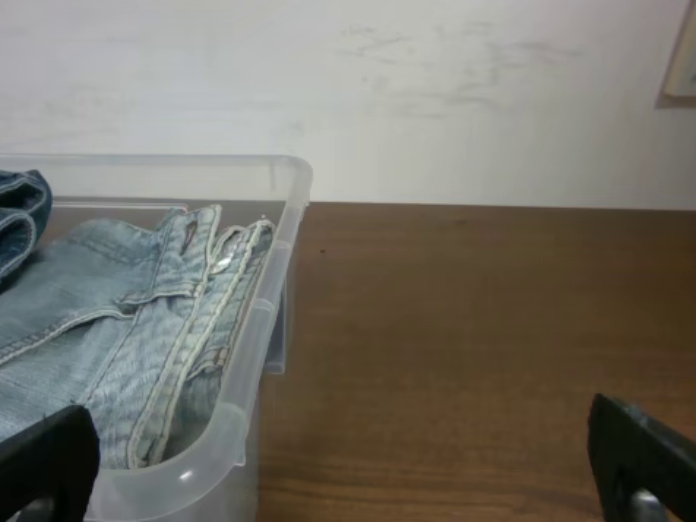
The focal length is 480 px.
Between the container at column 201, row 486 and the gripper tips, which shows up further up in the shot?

the gripper tips

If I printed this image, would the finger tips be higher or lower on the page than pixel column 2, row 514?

higher

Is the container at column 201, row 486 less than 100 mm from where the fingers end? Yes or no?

yes

